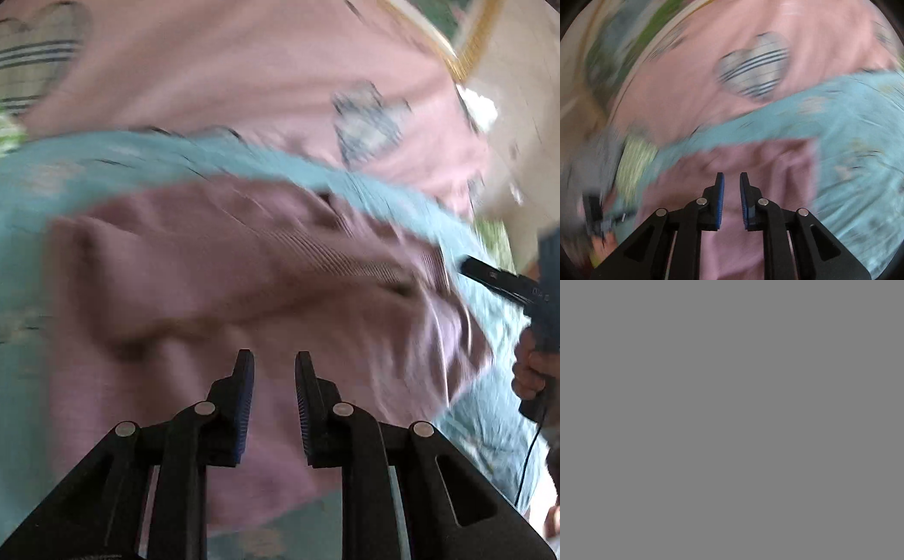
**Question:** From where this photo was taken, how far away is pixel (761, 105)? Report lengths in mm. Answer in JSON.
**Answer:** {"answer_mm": 350}

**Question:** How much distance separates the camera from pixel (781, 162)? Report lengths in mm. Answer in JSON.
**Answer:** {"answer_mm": 193}

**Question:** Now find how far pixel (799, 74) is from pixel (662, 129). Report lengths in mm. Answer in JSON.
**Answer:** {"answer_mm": 504}

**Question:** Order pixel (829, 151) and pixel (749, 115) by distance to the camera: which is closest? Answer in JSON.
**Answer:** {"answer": "pixel (829, 151)"}

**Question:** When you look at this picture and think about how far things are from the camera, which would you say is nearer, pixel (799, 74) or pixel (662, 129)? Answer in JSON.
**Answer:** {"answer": "pixel (799, 74)"}

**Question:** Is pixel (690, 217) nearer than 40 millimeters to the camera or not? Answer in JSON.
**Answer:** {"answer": false}

